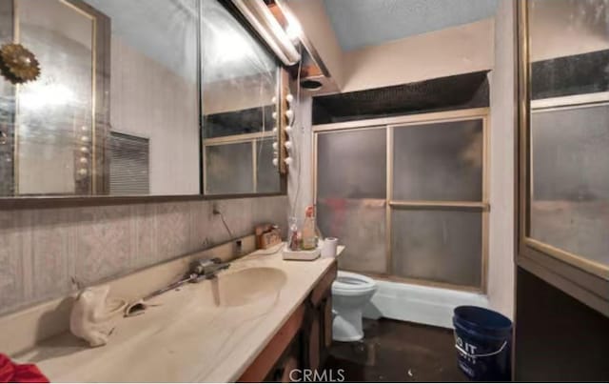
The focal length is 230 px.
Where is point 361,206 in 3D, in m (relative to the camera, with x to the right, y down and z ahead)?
(0.53, 0.13, 2.19)

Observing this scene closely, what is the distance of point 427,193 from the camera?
77.3 inches

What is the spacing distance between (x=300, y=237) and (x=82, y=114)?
43.0 inches

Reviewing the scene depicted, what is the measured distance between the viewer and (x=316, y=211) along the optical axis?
91.6 inches

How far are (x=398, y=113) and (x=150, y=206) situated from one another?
2.51 metres

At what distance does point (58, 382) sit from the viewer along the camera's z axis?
0.45 m

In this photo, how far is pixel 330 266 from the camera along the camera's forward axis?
1271 millimetres

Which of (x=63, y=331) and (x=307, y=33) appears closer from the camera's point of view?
(x=63, y=331)

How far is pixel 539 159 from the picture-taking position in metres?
0.70

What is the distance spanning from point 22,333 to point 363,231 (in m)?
2.04

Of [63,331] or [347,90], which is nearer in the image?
[63,331]

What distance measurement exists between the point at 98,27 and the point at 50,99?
0.99 feet

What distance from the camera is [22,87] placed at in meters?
0.57

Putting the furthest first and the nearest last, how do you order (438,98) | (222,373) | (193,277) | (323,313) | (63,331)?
(438,98) → (323,313) → (193,277) → (63,331) → (222,373)

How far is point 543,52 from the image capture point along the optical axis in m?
0.69

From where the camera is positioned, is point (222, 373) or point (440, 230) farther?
point (440, 230)

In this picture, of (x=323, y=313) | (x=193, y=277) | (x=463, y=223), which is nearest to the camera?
(x=193, y=277)

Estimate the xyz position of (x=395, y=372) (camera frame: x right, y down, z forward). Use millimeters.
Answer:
(542, 1073, 1394)

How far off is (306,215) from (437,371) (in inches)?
47.5

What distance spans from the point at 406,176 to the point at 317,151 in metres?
0.86

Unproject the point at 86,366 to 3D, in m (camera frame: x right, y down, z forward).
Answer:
(-0.46, 0.37, 0.49)

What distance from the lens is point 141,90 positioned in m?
0.89

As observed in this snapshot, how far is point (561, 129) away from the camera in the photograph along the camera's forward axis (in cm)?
66
